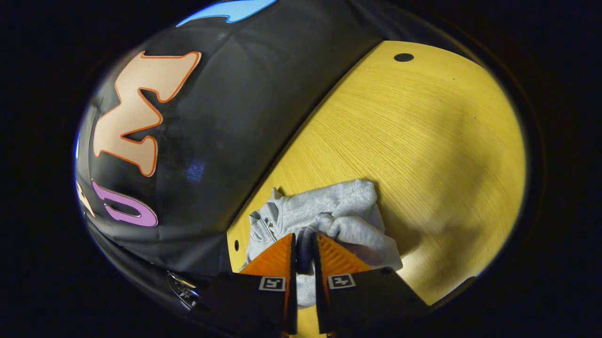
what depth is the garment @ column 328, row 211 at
216 millimeters
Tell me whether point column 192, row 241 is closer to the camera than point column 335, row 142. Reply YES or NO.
NO
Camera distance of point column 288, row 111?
335 millimeters
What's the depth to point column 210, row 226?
489 millimeters
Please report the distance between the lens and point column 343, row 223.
147 millimeters
